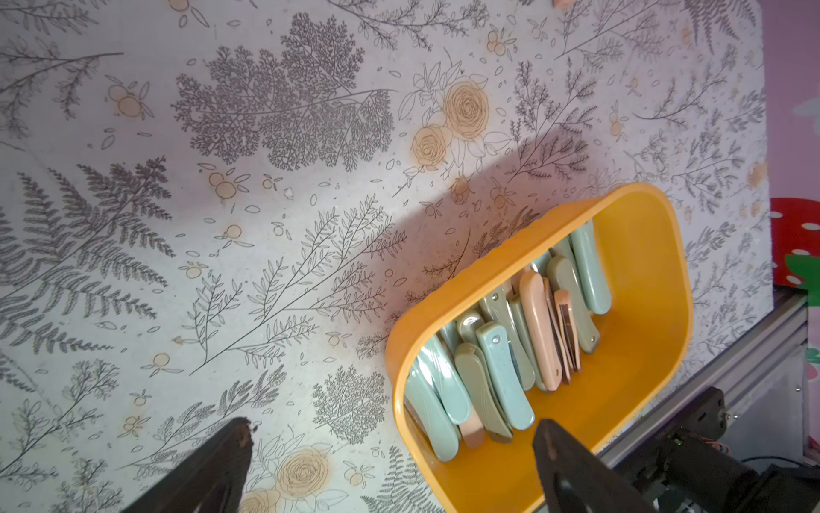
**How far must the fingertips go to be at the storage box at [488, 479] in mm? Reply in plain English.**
Roughly 189 millimeters.

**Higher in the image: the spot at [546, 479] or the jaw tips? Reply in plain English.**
The jaw tips are higher in the image.

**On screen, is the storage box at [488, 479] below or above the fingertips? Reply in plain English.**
In the frame, the storage box at [488, 479] is below the fingertips.

